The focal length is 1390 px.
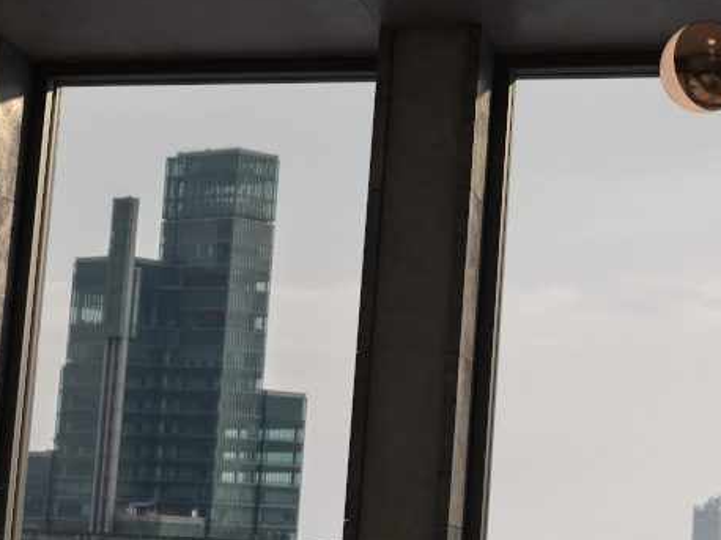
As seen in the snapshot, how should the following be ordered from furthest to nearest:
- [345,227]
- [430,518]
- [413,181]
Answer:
[345,227] > [413,181] > [430,518]

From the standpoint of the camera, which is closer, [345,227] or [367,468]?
[367,468]

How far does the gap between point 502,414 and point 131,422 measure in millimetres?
1482

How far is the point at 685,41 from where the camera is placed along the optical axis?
294 cm

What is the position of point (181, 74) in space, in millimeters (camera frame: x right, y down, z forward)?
(-694, -756, 5772)

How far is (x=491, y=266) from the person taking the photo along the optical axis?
5.19 meters

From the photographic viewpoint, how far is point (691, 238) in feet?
16.5

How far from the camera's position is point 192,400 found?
17.9 ft

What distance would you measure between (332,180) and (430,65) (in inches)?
24.2

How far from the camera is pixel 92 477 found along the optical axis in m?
5.52

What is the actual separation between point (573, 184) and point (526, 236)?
0.26 metres

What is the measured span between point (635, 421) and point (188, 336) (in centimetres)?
178

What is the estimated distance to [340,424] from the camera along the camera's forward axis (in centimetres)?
526

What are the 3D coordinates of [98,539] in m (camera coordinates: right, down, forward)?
(-1.02, 1.05, 5.45)

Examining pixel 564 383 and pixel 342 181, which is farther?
pixel 342 181

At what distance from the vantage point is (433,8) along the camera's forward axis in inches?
200

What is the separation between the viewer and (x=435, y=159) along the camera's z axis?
16.8 ft

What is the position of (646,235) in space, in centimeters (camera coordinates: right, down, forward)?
(105, -13, 509)

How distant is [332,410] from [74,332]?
3.71 ft

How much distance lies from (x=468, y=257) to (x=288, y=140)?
1.01 metres

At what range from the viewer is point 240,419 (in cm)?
539

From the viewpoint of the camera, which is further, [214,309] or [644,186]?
[214,309]

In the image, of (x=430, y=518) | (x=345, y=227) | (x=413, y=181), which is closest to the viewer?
(x=430, y=518)
